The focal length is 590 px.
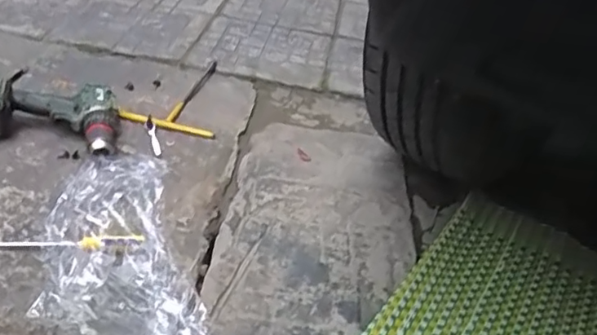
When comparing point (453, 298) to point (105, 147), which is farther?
point (105, 147)

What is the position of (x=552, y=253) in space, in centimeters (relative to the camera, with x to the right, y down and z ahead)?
(36.2, 12.3, 84.4)

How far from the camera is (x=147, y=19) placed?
135.3 centimetres

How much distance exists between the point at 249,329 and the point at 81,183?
13.16 inches

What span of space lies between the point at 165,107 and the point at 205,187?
23.3cm

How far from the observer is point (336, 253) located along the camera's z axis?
80.2 cm

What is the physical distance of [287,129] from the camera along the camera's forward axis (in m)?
1.070

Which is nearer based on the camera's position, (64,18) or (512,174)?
(512,174)

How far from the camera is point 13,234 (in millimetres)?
742

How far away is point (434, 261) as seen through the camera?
31.04 inches

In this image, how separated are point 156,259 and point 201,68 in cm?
57.4

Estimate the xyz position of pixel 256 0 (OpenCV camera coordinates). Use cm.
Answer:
(-10.9, -43.1, 152.6)

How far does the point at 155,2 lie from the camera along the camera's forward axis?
1430 millimetres

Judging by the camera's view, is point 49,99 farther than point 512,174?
Yes

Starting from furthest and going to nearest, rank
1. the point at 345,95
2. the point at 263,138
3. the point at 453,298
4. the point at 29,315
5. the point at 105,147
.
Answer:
the point at 345,95 → the point at 263,138 → the point at 105,147 → the point at 453,298 → the point at 29,315

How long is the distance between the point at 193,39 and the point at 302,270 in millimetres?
706

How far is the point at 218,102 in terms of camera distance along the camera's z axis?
1.107 metres

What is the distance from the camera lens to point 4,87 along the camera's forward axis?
0.895 meters

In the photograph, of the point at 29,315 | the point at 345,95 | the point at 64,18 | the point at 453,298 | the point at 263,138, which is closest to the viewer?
the point at 29,315

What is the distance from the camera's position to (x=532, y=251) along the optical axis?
2.771 ft

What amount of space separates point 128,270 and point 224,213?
7.29 inches

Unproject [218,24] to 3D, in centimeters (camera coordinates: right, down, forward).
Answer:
(-18.9, -33.7, 139.2)

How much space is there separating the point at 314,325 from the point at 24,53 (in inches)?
32.92
